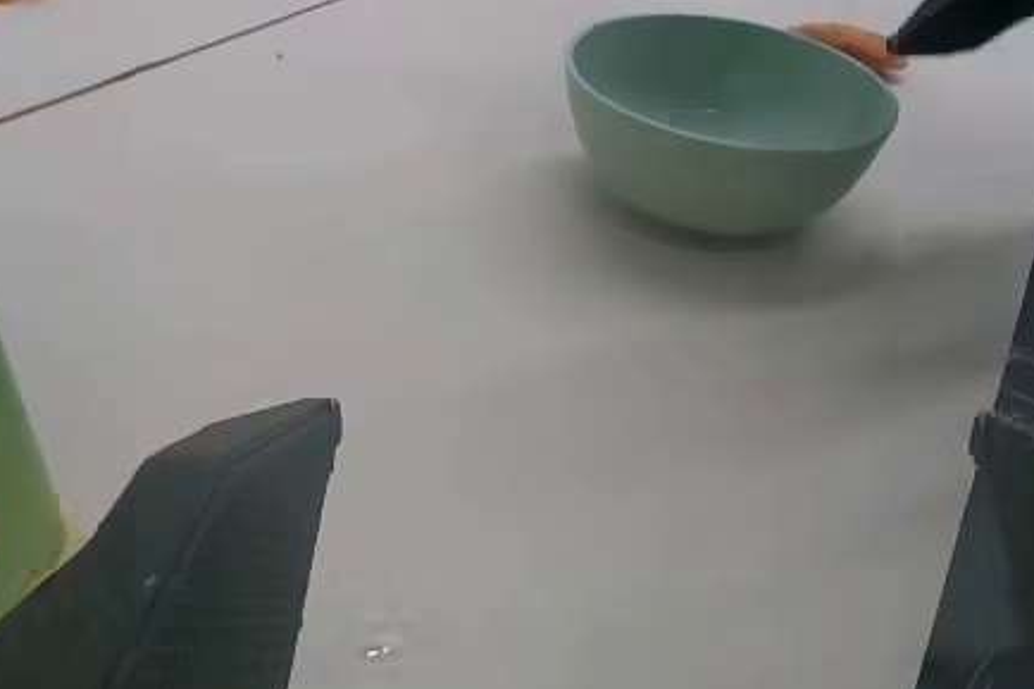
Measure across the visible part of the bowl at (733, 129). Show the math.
Actual size ≈ 11.3 cm
Endpoints: (567, 91), (871, 162)
Apparent size = sqrt((871 - 567)^2 + (162 - 91)^2) = 312 px
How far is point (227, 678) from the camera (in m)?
0.07
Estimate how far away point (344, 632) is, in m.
0.21
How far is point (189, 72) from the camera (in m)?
0.42
